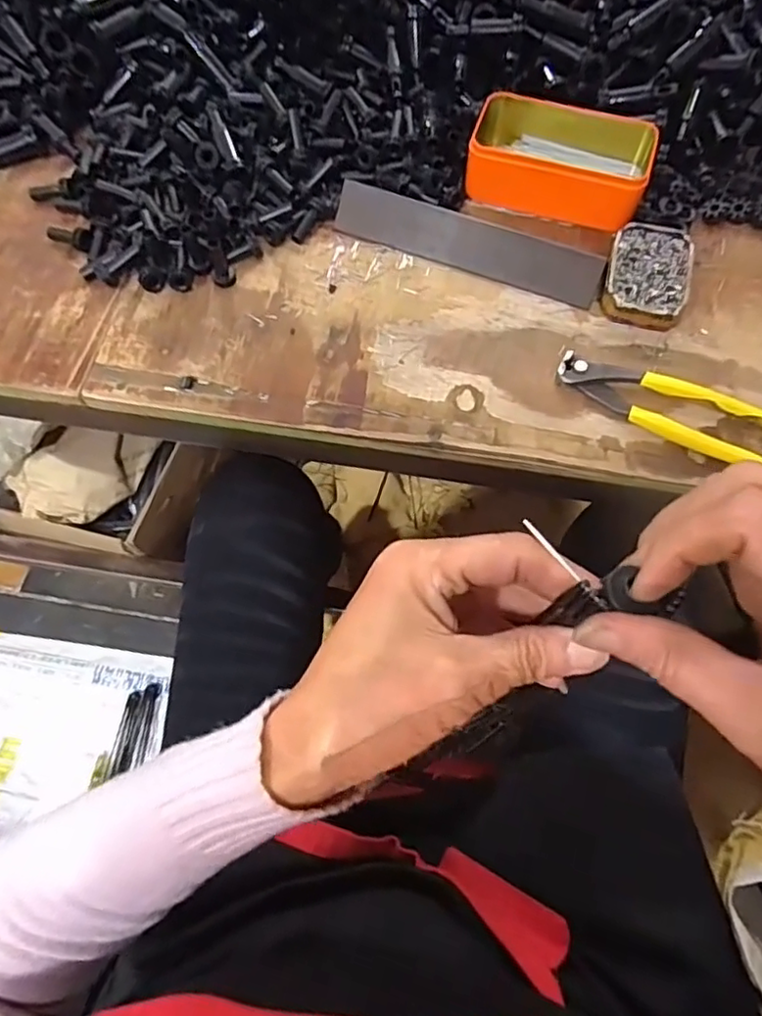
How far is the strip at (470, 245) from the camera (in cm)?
49.1
